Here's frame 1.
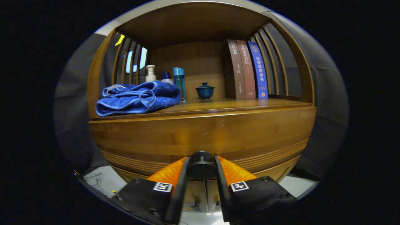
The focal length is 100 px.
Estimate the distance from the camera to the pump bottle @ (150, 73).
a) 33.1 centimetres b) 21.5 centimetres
a
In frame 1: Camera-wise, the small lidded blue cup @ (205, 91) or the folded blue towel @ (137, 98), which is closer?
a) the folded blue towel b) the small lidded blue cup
a
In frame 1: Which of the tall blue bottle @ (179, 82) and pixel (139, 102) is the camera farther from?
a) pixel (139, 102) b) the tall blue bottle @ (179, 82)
b
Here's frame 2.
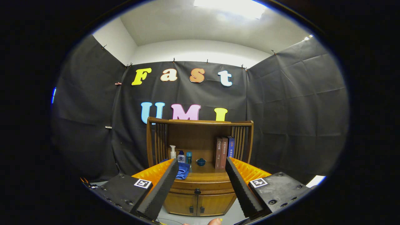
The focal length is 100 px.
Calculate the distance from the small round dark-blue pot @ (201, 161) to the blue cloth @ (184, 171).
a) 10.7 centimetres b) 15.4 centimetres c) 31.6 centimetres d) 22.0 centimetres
d
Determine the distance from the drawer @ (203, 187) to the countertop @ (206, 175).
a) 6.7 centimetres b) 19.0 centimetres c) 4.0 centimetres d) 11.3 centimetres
d
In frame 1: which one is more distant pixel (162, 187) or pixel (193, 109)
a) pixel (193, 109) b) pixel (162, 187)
a
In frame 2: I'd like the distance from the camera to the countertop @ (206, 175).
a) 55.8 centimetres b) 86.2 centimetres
a
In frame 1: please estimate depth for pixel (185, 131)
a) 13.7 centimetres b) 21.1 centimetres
a
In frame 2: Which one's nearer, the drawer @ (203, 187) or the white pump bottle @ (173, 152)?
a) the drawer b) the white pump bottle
a
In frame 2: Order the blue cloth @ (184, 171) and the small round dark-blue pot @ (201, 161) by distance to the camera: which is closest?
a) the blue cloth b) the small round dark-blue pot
a
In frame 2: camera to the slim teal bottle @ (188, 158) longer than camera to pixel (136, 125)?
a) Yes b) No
b
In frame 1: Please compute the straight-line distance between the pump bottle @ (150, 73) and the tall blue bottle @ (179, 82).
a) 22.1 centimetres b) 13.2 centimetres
b
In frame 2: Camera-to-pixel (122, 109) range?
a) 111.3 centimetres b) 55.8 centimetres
a
